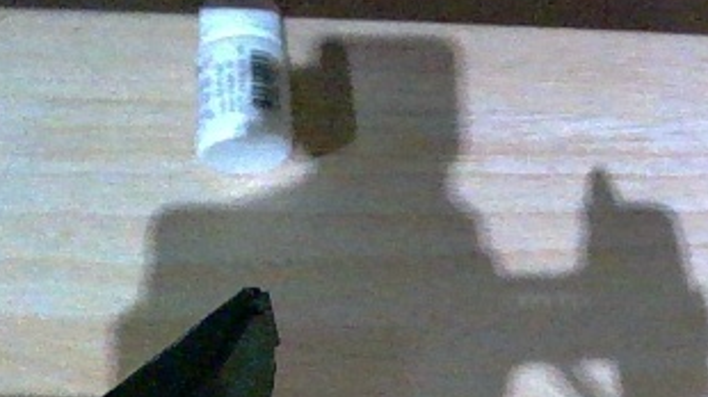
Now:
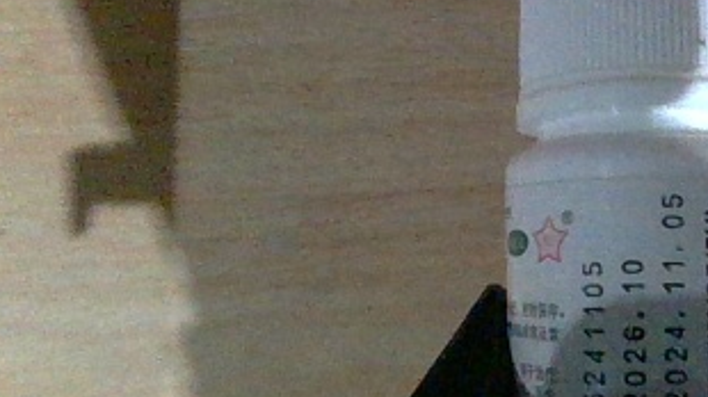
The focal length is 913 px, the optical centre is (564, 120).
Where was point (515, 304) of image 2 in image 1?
on the gripper
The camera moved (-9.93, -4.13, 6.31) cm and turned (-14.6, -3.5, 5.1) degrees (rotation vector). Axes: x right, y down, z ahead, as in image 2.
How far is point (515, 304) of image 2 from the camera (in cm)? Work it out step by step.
Same point in image 1: it moves with the camera, so can't triangulate
Depth by eye ≈ 8.8 cm
